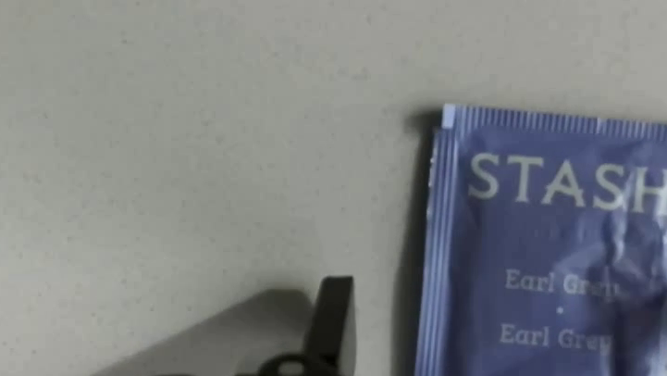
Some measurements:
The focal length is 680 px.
The blue sachet near (557, 252) appears at a camera distance of 155 millimetres.
Pixel (102, 166) is at a depth of 169 millimetres.
The straight-line distance between pixel (427, 5) and the blue sachet near (557, 252) is 66 millimetres.
The photo places pixel (524, 325) at a depth of 156 millimetres.
Looking through the camera, pixel (135, 181) is about 168 millimetres away.
